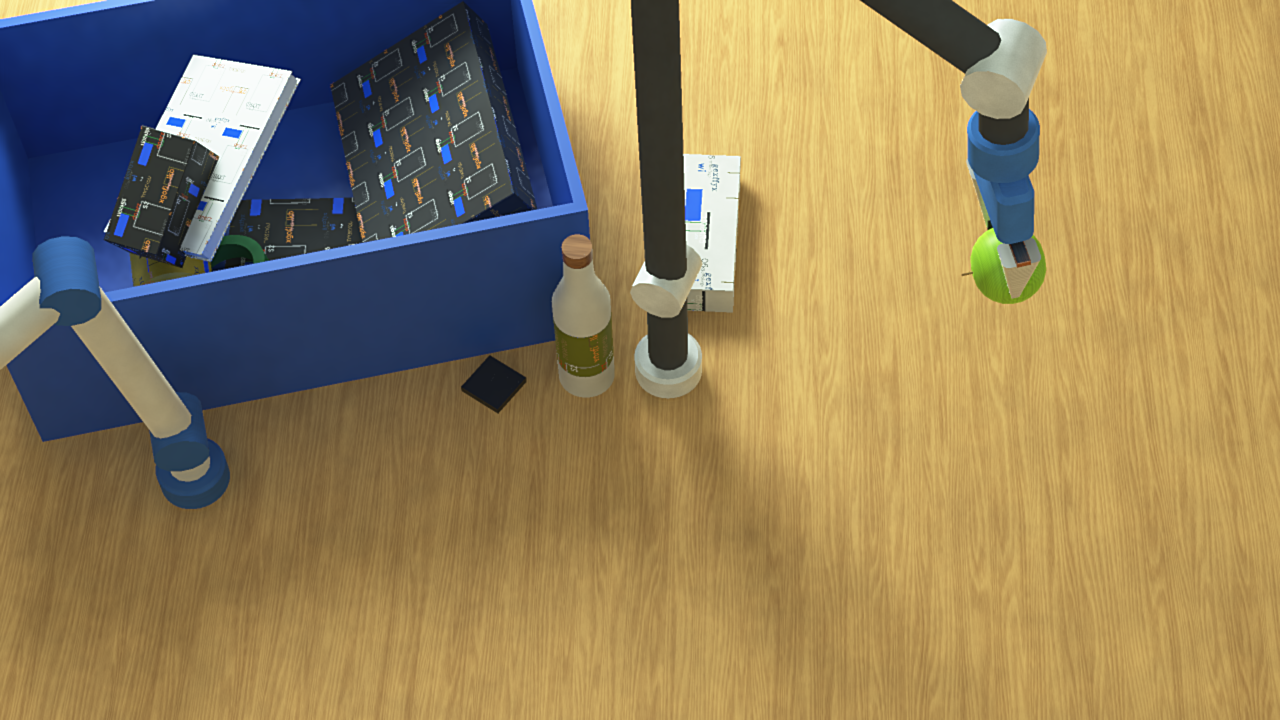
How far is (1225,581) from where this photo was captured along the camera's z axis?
2.24 metres

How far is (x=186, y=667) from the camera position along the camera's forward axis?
221.3 centimetres

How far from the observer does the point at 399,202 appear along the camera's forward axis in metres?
2.42

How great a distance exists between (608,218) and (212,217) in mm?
454

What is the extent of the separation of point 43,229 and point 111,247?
3.33 inches

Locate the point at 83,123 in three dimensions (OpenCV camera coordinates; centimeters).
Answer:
(-63.4, -27.0, 254.2)

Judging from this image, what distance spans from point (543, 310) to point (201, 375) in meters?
0.36

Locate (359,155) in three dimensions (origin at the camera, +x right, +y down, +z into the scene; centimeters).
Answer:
(-31.3, -22.8, 248.6)

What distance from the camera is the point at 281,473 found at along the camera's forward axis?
7.656 feet

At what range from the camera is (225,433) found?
2.36m

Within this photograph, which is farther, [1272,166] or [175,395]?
[1272,166]

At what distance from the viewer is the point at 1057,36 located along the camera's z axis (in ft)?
8.66

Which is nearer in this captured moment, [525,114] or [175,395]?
[175,395]

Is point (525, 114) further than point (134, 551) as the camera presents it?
Yes

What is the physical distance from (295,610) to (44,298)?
1.466 ft

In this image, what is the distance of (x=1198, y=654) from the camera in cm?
219.6

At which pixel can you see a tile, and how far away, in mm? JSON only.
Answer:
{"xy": [493, 384], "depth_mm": 2378}

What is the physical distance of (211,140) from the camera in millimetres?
2355
